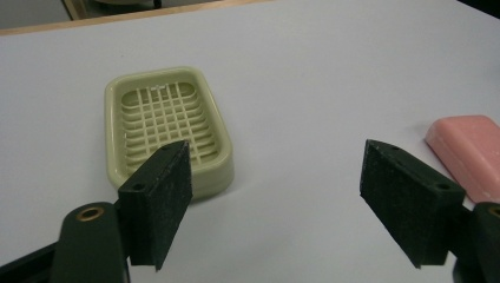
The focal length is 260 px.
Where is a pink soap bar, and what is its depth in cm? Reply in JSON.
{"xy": [462, 138], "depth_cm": 20.9}
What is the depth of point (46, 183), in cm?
19.3
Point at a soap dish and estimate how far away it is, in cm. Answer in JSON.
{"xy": [162, 112], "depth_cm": 22.7}
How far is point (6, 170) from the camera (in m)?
0.20
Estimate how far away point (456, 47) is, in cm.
36.2
